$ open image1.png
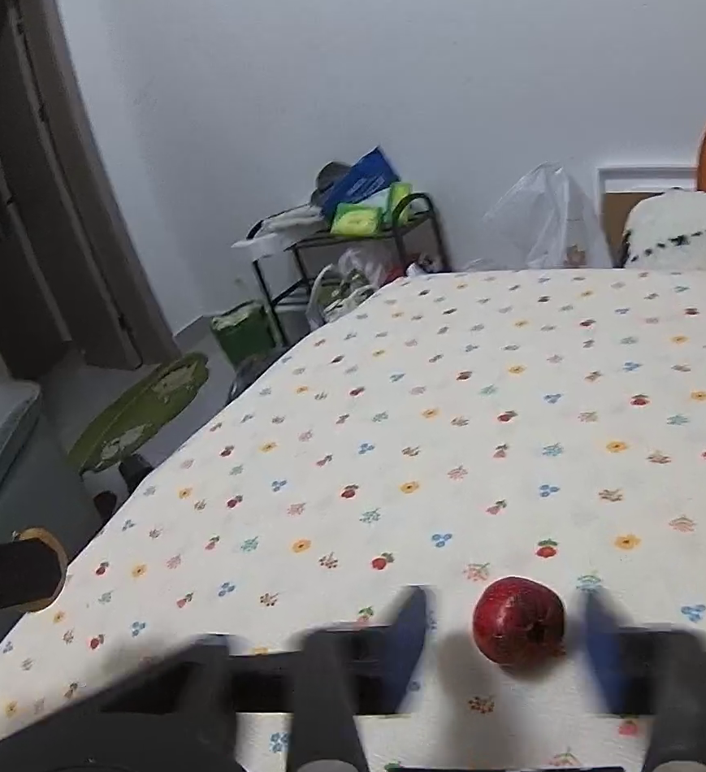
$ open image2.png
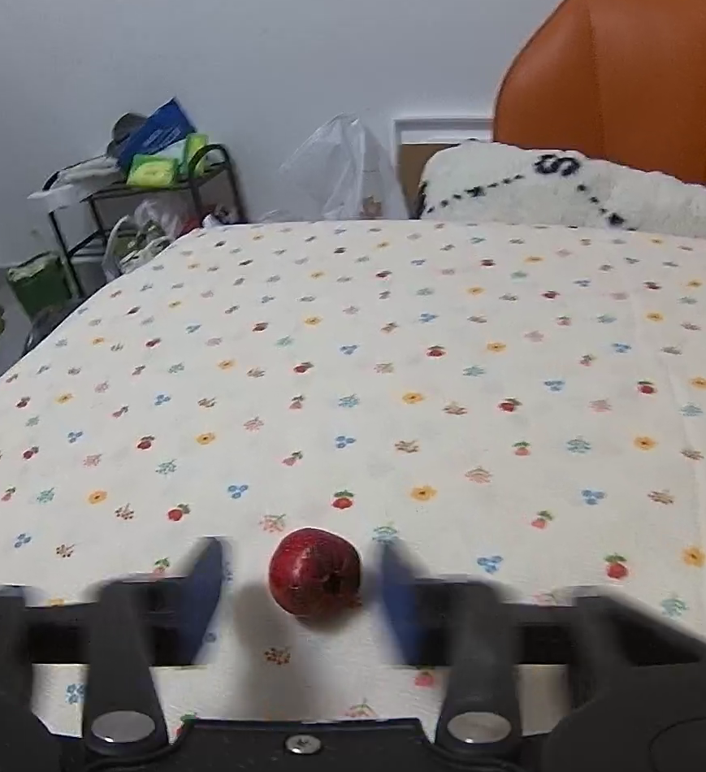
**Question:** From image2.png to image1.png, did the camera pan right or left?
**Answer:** left

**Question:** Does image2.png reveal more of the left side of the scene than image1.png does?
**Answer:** no

